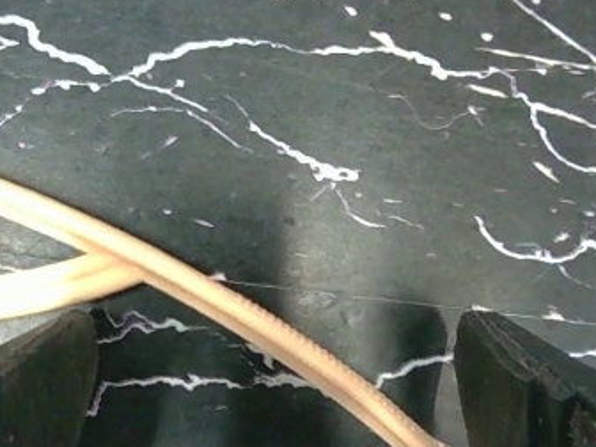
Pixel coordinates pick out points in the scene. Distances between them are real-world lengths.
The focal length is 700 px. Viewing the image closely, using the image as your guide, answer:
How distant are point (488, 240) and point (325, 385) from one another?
52 mm

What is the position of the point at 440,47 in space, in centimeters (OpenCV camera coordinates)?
(3.4, -4.2, 16.7)

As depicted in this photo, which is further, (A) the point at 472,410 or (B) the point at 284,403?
(B) the point at 284,403

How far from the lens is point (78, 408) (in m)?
0.139

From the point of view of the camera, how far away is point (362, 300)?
0.530 feet

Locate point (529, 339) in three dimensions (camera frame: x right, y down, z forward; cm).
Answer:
(4.0, 2.0, 11.8)

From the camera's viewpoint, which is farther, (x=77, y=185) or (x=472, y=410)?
(x=77, y=185)

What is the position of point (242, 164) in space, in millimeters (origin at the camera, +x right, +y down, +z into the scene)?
(-13, -13, 160)

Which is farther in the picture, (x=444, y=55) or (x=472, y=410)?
(x=444, y=55)

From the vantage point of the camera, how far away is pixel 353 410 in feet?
0.521

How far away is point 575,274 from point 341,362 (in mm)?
61

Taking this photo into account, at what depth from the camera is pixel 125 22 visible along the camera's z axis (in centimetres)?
15.9

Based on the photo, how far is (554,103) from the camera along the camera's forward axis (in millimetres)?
170

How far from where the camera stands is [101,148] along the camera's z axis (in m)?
0.157

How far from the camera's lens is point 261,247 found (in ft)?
0.524

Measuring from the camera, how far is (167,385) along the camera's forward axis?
0.510 ft

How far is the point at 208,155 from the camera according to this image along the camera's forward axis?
16.0 centimetres

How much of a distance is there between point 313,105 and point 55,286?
2.76 inches

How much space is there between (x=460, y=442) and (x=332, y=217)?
6.1 cm

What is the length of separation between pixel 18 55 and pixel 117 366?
7.2 cm

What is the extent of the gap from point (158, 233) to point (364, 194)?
4.8cm
